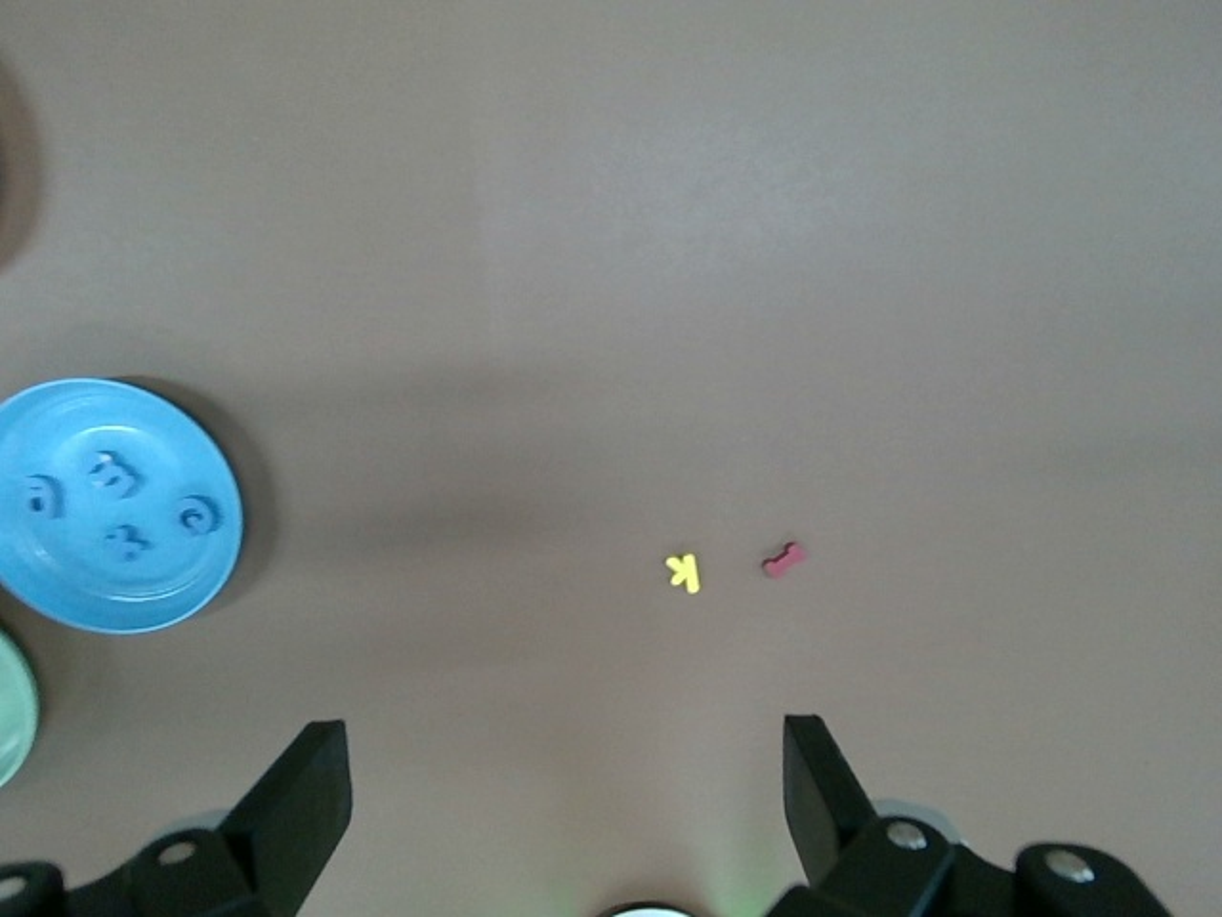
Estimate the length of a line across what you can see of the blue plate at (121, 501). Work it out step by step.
True size: about 19.4 cm
Edge pixels: (121, 384), (121, 633)
Apparent size = 633 - 384 = 249 px
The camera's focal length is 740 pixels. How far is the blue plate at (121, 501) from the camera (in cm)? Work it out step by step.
Depth = focal length * true size / apparent size = 740 * 19.4 / 249 = 57.7 cm
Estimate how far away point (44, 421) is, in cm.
54.1
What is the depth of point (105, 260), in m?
0.525
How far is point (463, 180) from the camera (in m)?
0.522
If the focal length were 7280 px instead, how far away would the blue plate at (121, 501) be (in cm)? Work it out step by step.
Depth = focal length * true size / apparent size = 7280 * 19.4 / 249 = 567.2 cm
